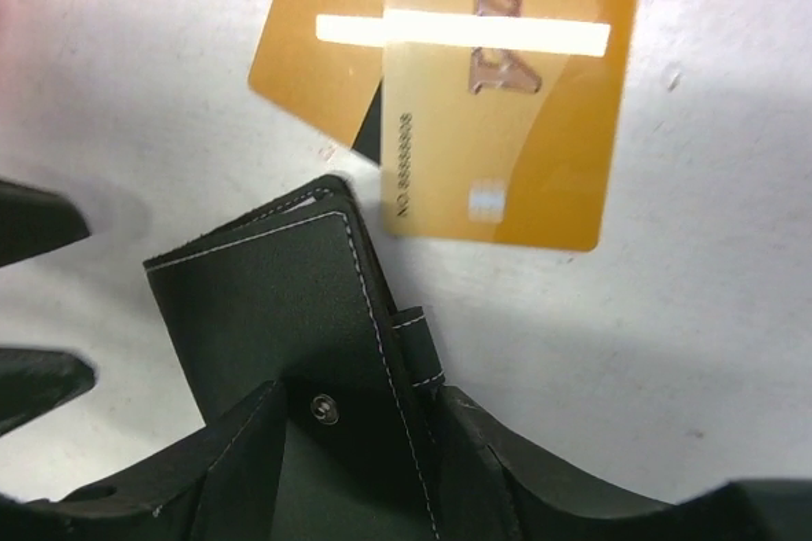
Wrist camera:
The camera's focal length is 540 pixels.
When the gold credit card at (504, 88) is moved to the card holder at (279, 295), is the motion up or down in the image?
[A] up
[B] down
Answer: [B]
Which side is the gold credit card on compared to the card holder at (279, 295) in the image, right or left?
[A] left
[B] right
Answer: [B]
